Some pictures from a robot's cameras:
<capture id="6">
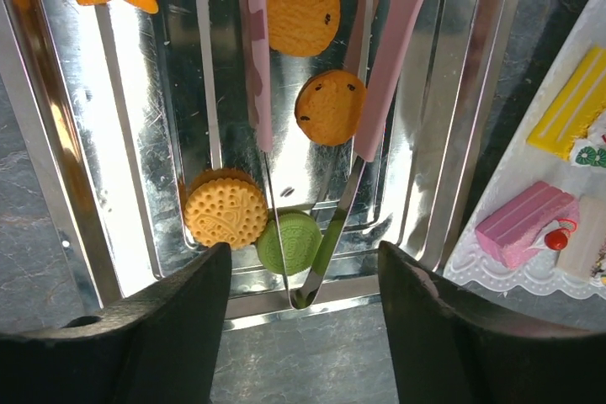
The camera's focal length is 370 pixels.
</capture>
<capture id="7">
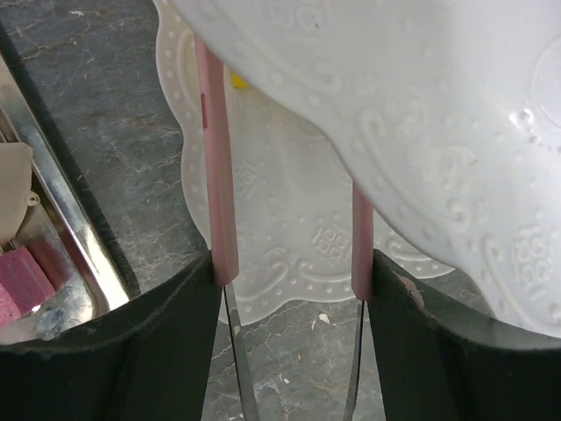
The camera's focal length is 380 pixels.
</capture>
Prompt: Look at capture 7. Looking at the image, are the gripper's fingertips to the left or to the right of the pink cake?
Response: right

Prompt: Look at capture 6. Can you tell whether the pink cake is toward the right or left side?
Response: right

